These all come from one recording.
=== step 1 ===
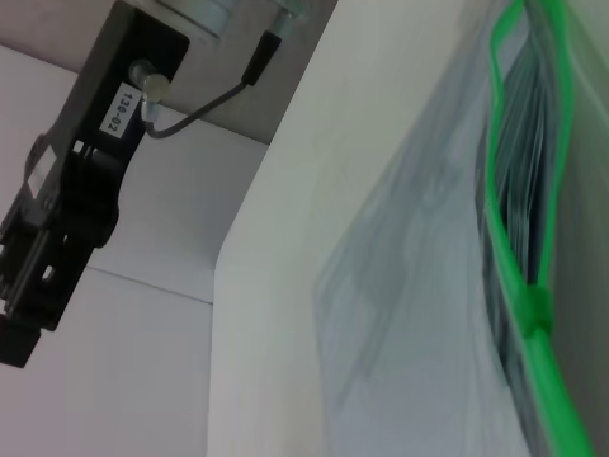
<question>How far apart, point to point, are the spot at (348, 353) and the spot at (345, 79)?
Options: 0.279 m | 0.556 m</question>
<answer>0.279 m</answer>
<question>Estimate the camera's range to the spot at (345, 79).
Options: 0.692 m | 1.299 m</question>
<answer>0.692 m</answer>
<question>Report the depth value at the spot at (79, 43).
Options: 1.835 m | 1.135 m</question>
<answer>1.135 m</answer>
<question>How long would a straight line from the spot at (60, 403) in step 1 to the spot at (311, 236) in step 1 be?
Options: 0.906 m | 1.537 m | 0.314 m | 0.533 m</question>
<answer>0.314 m</answer>
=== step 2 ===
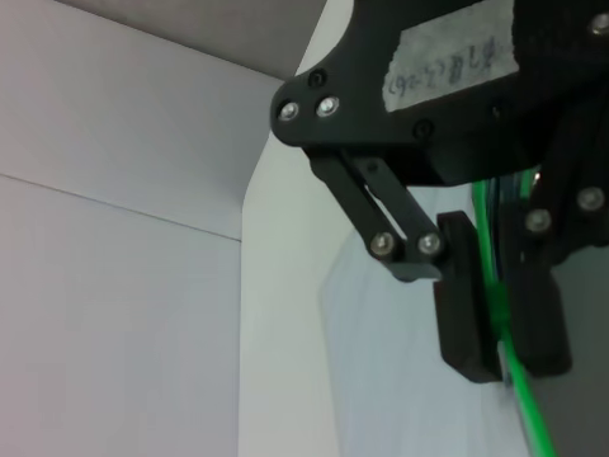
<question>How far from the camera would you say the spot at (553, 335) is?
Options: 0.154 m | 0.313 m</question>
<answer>0.154 m</answer>
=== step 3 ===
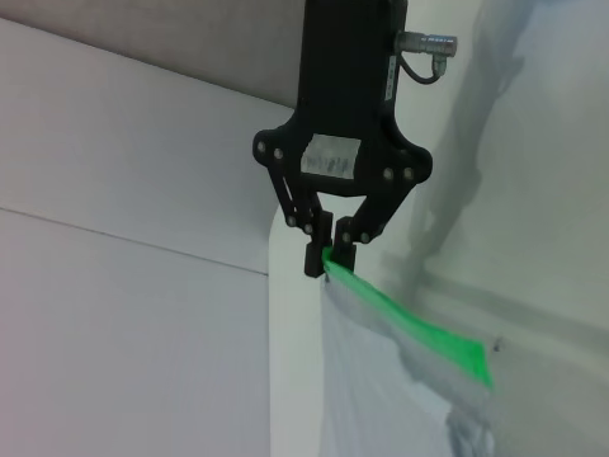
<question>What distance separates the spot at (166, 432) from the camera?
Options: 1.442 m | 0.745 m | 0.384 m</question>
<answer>0.745 m</answer>
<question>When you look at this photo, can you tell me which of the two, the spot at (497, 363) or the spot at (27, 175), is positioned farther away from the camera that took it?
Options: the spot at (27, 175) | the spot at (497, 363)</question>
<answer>the spot at (27, 175)</answer>
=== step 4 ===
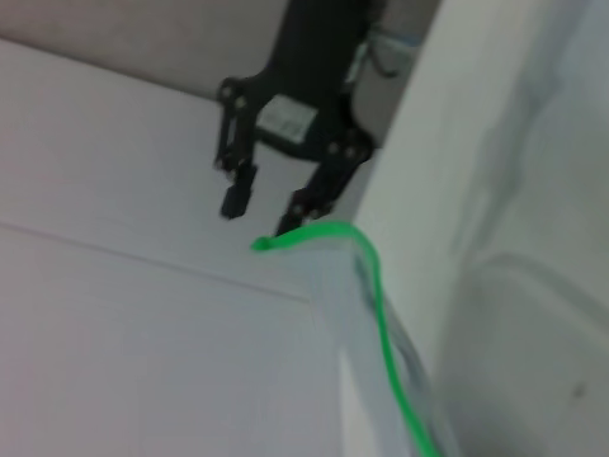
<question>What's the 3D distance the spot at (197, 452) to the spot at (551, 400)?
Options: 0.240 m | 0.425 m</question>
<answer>0.425 m</answer>
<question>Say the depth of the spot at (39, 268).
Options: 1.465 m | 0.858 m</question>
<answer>0.858 m</answer>
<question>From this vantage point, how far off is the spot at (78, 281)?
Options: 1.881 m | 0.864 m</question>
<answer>0.864 m</answer>
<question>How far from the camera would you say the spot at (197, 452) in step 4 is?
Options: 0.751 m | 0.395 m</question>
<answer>0.751 m</answer>
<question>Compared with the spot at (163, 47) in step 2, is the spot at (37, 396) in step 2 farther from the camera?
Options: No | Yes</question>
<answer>No</answer>
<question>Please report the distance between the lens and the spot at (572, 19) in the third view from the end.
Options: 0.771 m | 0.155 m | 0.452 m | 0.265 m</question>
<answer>0.155 m</answer>
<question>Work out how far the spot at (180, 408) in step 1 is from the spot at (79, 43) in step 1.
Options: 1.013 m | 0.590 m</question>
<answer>0.590 m</answer>
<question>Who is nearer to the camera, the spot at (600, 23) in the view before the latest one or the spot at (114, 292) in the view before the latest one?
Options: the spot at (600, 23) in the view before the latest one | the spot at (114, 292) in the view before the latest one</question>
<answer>the spot at (600, 23) in the view before the latest one</answer>
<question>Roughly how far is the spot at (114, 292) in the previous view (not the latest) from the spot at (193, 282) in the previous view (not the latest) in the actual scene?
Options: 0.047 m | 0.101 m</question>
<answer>0.101 m</answer>
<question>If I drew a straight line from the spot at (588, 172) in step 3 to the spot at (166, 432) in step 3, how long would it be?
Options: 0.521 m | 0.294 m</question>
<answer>0.521 m</answer>
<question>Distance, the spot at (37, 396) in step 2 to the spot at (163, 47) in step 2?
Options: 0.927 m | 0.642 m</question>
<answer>0.642 m</answer>
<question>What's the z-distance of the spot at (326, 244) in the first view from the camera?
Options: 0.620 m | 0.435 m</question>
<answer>0.620 m</answer>
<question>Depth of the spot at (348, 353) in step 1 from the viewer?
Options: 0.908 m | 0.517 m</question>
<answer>0.517 m</answer>
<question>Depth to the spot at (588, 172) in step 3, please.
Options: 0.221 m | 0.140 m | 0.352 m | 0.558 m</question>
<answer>0.352 m</answer>
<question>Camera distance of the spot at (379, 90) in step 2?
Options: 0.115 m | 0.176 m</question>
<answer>0.176 m</answer>
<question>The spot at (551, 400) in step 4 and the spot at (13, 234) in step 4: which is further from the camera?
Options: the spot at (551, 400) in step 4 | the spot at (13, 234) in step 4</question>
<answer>the spot at (13, 234) in step 4</answer>
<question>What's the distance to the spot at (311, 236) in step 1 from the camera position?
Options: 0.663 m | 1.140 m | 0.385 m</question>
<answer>0.663 m</answer>
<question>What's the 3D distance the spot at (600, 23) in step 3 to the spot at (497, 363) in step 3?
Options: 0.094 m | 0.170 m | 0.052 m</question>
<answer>0.170 m</answer>
